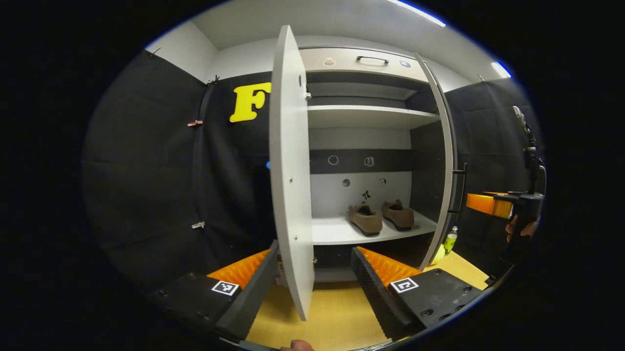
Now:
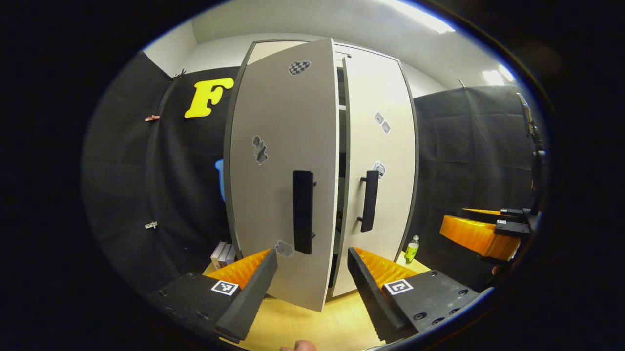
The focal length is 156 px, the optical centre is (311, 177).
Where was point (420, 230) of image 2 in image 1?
[457, 222]
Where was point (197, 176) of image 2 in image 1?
[248, 177]
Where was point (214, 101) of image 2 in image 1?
[258, 105]
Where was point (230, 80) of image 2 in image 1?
[269, 84]
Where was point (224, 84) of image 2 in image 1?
[265, 88]
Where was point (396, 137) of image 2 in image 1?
moved
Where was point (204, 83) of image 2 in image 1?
[243, 88]
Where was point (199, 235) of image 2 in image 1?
[249, 232]
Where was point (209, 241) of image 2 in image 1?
[258, 239]
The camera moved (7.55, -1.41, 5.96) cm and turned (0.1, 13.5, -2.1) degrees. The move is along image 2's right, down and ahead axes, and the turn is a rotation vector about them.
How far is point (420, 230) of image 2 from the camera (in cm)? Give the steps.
Match in image 1: (457, 222)
Lens distortion: too large to triangulate
Depth ≈ 84.4 cm
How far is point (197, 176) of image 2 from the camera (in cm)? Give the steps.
Match in image 1: (248, 177)
Lens distortion: too large to triangulate
Depth ≈ 73.4 cm
